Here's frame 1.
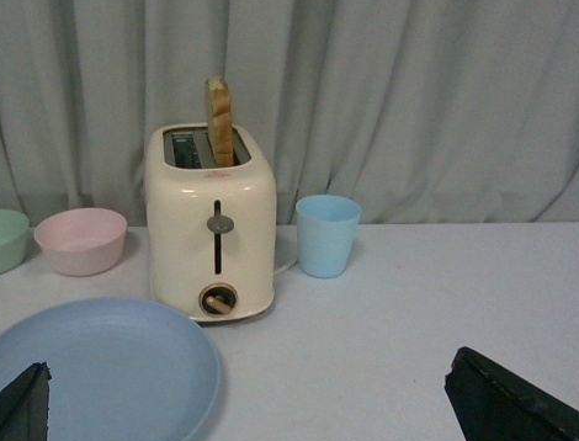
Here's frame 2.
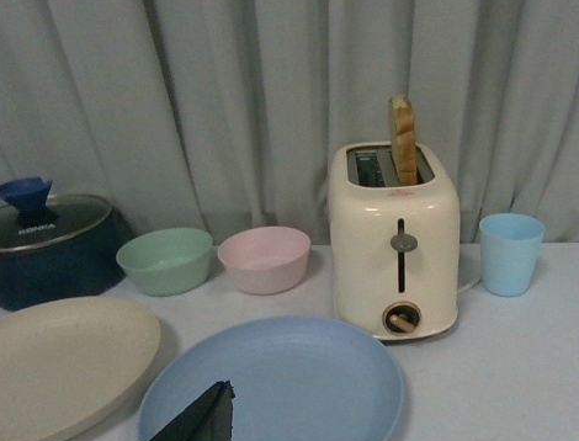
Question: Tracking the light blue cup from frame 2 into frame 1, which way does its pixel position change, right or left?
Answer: Left

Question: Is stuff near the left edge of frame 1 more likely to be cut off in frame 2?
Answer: No

